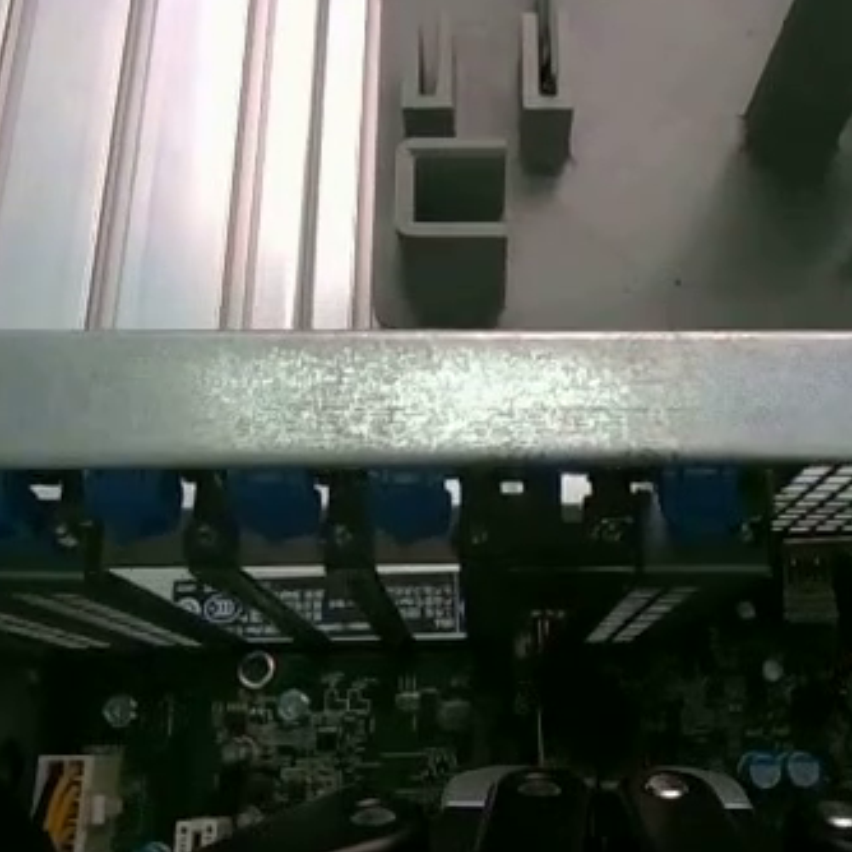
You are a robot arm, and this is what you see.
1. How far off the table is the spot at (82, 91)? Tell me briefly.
It's 0.0 cm up.
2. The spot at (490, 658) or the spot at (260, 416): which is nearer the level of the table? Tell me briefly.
It's the spot at (490, 658).
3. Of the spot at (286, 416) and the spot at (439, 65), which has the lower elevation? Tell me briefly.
It's the spot at (439, 65).
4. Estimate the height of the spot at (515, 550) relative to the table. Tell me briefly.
It's 12.8 cm up.
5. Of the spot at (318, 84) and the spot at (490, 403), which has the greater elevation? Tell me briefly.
The spot at (490, 403) is higher.
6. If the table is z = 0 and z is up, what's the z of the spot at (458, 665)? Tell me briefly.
It's 2.0 cm up.
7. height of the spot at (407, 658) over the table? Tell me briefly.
Its height is 1.9 cm.
